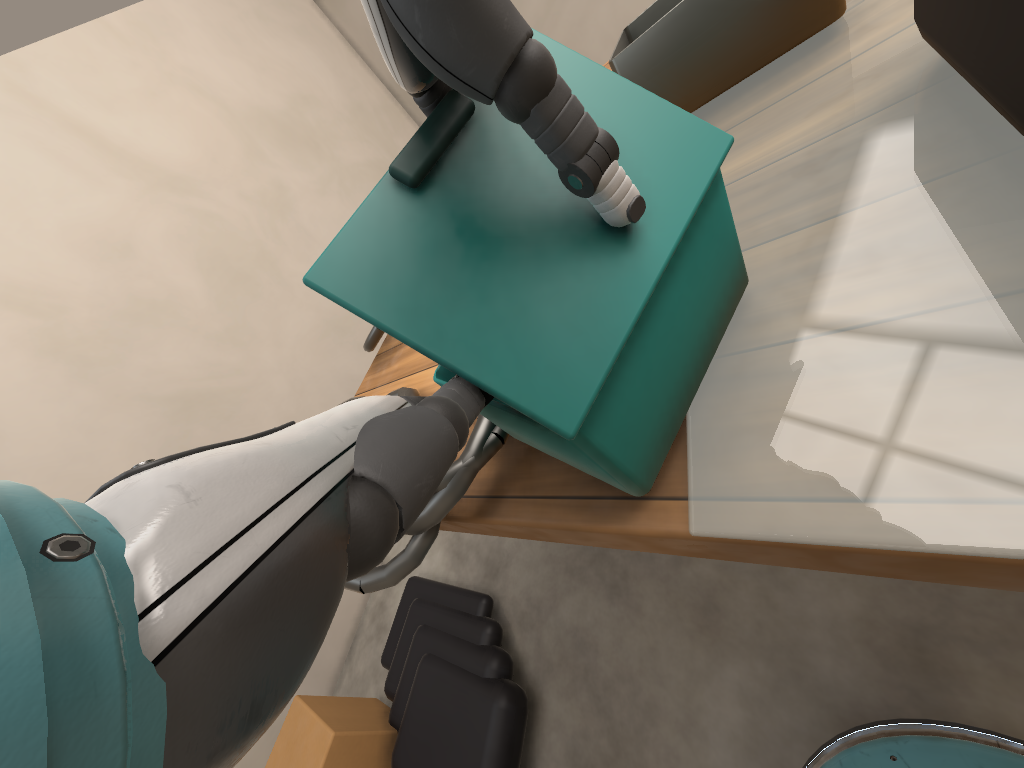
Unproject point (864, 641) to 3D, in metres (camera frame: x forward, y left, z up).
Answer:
(0.651, -0.632, -0.462)

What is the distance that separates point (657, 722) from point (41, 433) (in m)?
1.768

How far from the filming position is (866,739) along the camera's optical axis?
0.468 metres

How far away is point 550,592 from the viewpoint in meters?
1.080

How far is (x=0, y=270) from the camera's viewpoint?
103.7 centimetres

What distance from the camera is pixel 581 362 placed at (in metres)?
0.143

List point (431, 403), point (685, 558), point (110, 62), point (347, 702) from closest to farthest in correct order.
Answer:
point (431, 403) → point (685, 558) → point (347, 702) → point (110, 62)

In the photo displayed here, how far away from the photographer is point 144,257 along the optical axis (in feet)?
4.174

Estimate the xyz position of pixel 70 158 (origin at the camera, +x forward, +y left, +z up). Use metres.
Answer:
(1.185, 1.440, 0.735)

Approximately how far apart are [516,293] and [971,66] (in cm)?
26.1

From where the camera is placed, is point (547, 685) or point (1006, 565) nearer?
point (1006, 565)

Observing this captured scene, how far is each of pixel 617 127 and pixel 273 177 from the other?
80.46 inches

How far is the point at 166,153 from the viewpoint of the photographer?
1376 mm

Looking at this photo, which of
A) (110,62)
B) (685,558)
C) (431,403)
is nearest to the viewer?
(431,403)

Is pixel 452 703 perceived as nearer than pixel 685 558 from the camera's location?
No

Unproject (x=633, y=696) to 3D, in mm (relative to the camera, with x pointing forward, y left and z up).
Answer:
(822, -275, -707)

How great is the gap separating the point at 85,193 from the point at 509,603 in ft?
6.302

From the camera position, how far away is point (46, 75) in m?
1.181

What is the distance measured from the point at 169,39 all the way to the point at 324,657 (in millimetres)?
2543

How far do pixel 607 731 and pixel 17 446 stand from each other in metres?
1.701

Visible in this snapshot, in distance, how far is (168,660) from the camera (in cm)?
4.2

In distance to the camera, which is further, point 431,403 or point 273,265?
point 273,265

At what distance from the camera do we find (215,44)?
5.185 feet
